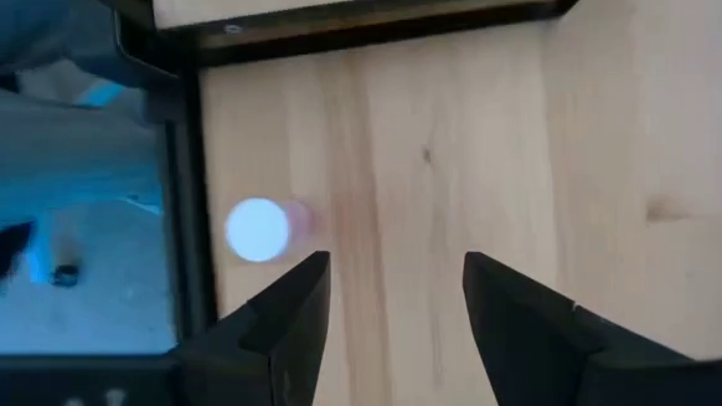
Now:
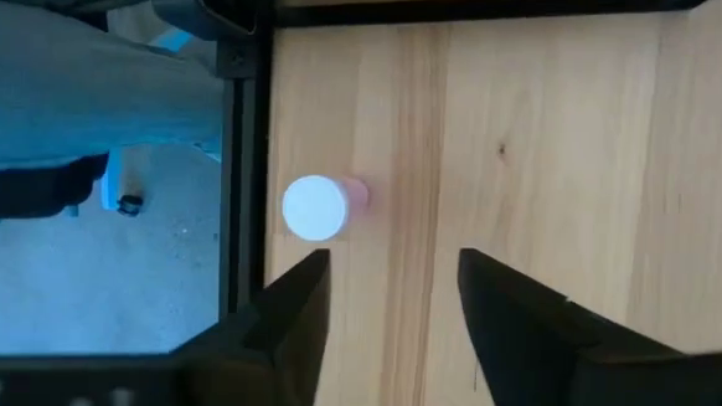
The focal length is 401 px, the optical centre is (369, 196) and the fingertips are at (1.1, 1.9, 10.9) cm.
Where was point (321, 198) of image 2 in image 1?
[264, 217]
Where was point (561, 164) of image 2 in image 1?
[480, 163]
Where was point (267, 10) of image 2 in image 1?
[188, 53]
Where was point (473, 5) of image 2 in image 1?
[381, 30]
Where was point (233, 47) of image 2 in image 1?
[159, 92]
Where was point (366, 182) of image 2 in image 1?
[305, 204]
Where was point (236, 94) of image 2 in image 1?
[168, 136]
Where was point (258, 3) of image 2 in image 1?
[179, 46]
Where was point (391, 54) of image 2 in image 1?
[313, 82]
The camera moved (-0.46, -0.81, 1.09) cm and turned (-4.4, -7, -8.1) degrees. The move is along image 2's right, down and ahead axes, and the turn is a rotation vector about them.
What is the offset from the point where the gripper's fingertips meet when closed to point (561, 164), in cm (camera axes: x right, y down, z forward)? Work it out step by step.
Match in image 1: (480, 163)
Lens distortion: small
With the camera's turn undone = (480, 163) rotated by (4.4, 7, 8.1) degrees = (542, 150)
Parallax in x = 542 - 561 = -19 px
Pixels from centre = 542 - 369 = 173 px
Depth = (focal length * move right - pixels from centre * move ahead) / parallax = (401 * (-0.46) - 173 * 1.09) / (-19) = (-184.46 - 188.57) / (-19) = -373.03 / (-19) = 19.6 cm
Right of the camera = (x - centre x) * depth / focal length = (561 - 369) * 19.6 / 401 = 9.4 cm
Down from the camera = (y - centre y) * depth / focal length = (164 - 196) * 19.6 / 401 = -1.6 cm
Offset = (right, down, depth) - fingertips = (9.4, -1.6, 19.6) - (1.1, 1.9, 10.9) = (8.3, -3.5, 8.7) cm
If I closed now, would that point be between the fingertips? no
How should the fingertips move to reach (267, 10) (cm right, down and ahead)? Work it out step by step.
Match in image 1: (188, 53)
Lens distortion: small
With the camera's turn undone = (188, 53) rotated by (4.4, 7, 8.1) degrees = (263, 4)
Parallax in y = 4 - 10 = -6 px, too small to triangulate
Depth by eye: about 19.4 cm
Right of the camera = (x - centre x) * depth / focal length = (267 - 369) * 19.4 / 401 = -4.9 cm
Down from the camera = (y - centre y) * depth / focal length = (10 - 196) * 19.4 / 401 = -9.0 cm
Offset = (right, down, depth) - fingertips = (-4.9, -9.0, 19.4) - (1.1, 1.9, 10.9) = (-6.0, -10.9, 8.5) cm
If I closed now, would that point be between the fingertips? no
